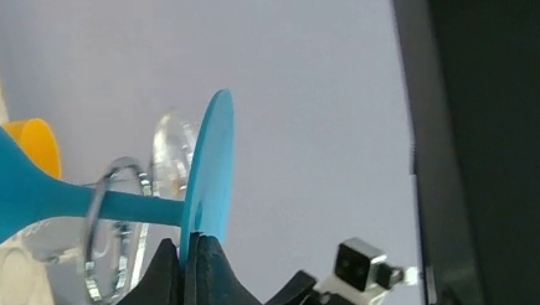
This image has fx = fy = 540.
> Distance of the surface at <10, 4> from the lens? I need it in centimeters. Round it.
76 centimeters from the camera.
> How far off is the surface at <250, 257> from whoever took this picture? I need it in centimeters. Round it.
The camera is 87 centimeters from the surface at <250, 257>.
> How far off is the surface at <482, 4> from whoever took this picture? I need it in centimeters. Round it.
About 19 centimeters from the camera.
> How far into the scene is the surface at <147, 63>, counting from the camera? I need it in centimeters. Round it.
Approximately 78 centimeters.
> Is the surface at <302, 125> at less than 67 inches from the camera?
yes
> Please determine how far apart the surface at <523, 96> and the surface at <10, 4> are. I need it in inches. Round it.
They're about 30 inches apart.
